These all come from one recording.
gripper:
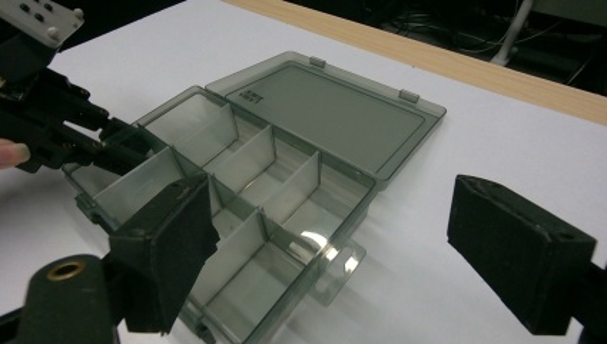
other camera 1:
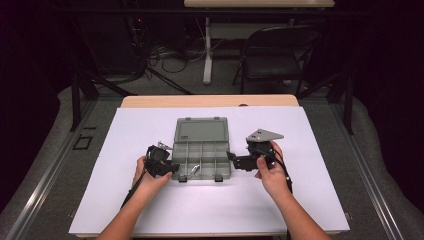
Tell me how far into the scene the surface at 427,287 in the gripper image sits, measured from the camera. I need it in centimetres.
About 20.3 centimeters
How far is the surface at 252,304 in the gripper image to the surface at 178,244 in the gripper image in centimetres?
About 14.6 centimeters
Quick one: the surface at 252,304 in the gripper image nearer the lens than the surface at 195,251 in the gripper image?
Nope
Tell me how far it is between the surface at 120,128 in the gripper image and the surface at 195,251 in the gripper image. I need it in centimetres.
About 22.6 centimeters
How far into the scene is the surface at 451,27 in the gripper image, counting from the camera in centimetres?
About 162.7 centimeters
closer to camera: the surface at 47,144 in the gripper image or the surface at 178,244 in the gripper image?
The surface at 178,244 in the gripper image
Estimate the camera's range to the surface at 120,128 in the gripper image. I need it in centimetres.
About 26.1 centimeters
